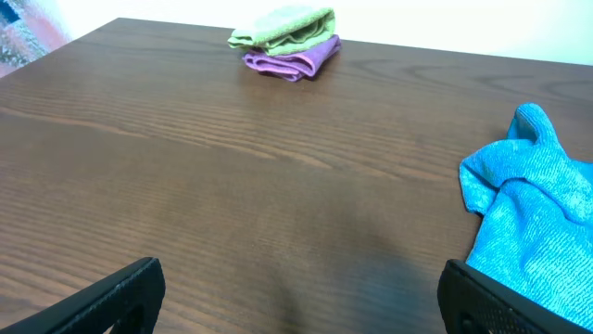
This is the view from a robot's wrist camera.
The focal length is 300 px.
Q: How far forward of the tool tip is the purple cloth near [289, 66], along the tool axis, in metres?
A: ~0.389 metres
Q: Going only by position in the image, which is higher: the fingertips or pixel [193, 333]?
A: The fingertips
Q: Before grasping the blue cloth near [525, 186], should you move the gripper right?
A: Yes
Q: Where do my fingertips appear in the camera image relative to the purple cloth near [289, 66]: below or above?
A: Below
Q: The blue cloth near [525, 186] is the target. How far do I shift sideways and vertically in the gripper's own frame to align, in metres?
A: Right 0.196 metres; down 0.055 metres
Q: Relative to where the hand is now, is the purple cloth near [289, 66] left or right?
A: Left
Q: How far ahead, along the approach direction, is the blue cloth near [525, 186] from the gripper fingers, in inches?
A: ~6.0 inches
